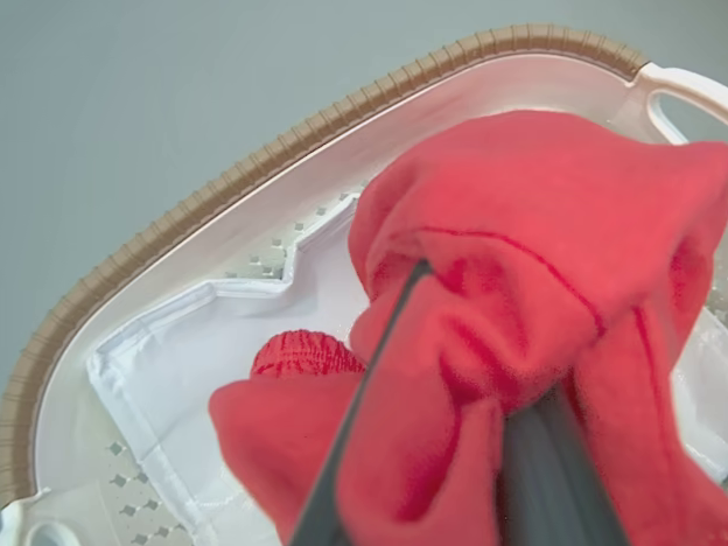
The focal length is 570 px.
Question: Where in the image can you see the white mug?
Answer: No white mug in this image

